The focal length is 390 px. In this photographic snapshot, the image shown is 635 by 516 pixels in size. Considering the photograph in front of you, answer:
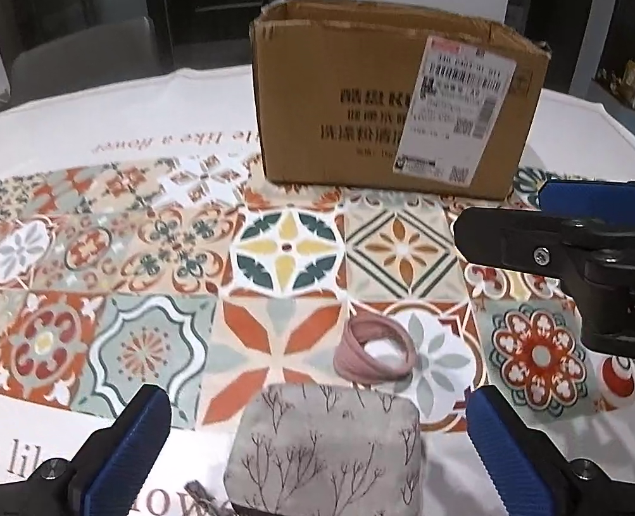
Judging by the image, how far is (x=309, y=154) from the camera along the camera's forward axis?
325 millimetres

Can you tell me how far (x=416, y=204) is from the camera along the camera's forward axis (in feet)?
1.10

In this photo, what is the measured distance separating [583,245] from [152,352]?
0.24 meters

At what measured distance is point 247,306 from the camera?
26.1cm

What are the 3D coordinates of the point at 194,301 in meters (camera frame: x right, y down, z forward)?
(-0.086, 0.030, 0.262)

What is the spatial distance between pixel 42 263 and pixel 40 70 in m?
0.59

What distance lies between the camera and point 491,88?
26.0 centimetres

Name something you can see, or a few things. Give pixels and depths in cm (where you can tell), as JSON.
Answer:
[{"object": "open cardboard box", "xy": [387, 105], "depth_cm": 28.3}, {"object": "pink hair band", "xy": [377, 352]}, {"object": "grey fabric pouch", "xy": [323, 459], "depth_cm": 17.6}, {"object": "white cloth", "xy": [7, 453], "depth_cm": 17.3}]

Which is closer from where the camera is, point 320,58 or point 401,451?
point 401,451

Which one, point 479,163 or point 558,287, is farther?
point 479,163

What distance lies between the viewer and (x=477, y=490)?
17.3 cm

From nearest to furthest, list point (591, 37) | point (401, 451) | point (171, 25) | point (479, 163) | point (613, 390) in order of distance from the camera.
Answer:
1. point (401, 451)
2. point (613, 390)
3. point (479, 163)
4. point (591, 37)
5. point (171, 25)

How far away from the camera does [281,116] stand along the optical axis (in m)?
0.30

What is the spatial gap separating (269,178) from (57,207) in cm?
23.1

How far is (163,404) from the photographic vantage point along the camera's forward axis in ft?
0.34

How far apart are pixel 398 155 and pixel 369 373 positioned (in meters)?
0.19

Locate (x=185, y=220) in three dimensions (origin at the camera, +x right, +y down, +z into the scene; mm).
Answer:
(-114, -33, 323)

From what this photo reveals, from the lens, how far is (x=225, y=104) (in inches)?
19.10
